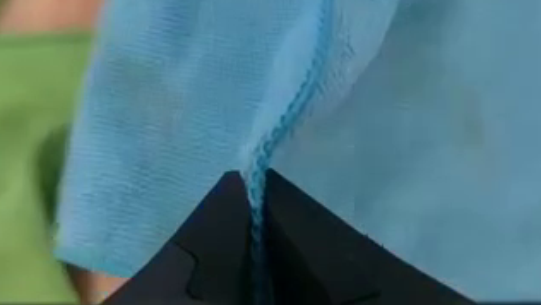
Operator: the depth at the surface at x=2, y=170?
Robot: 24.1 cm
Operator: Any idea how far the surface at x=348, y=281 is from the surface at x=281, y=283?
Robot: 1.9 cm
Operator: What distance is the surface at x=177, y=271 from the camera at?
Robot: 6.6 cm
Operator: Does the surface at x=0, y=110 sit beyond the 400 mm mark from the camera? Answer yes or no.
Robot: no
